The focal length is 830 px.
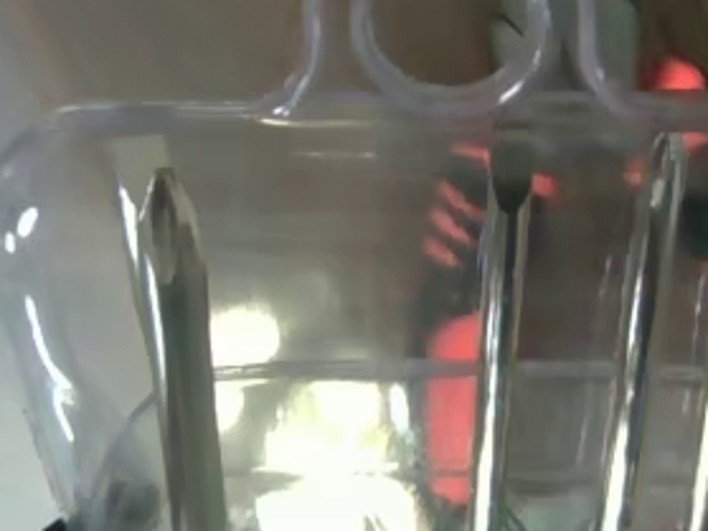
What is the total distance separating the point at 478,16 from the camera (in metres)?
0.125

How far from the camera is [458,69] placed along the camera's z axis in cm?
12.9

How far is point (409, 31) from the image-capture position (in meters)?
0.129

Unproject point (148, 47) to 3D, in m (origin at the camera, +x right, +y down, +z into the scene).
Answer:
(-0.034, -0.037, 0.142)

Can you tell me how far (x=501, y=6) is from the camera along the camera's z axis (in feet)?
0.402

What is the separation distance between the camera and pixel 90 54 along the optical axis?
5.71 inches

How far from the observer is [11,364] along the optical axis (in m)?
0.178

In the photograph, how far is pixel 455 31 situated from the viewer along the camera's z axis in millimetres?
127

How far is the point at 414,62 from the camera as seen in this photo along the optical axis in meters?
0.131

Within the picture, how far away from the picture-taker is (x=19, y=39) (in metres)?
0.147
